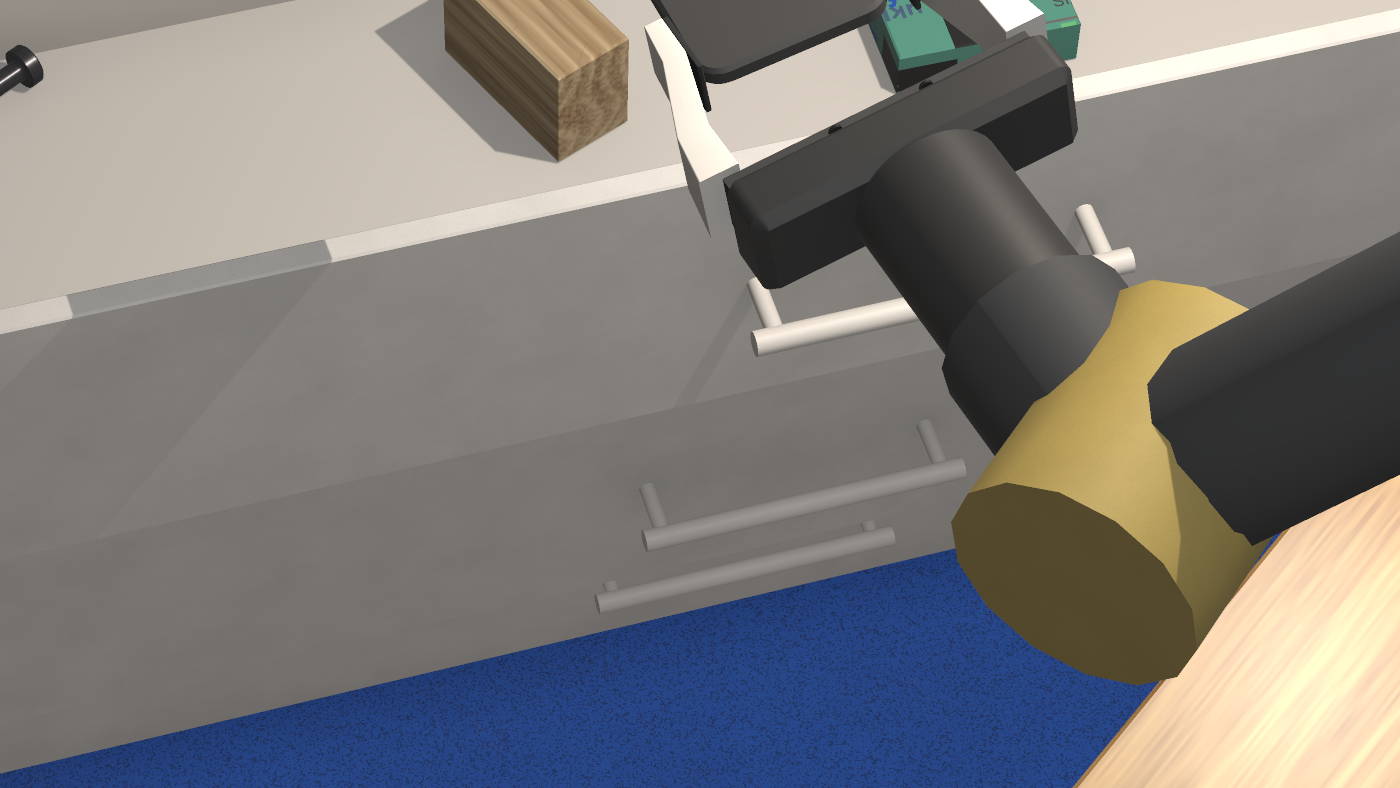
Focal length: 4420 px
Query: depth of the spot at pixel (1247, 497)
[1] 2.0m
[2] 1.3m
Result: [2]
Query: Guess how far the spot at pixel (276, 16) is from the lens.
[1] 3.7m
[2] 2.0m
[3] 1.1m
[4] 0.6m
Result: [2]
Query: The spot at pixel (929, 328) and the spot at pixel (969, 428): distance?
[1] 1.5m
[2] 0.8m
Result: [2]
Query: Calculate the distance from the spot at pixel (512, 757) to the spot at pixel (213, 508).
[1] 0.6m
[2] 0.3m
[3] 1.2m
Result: [1]
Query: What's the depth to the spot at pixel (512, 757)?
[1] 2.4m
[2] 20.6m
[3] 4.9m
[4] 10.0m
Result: [1]
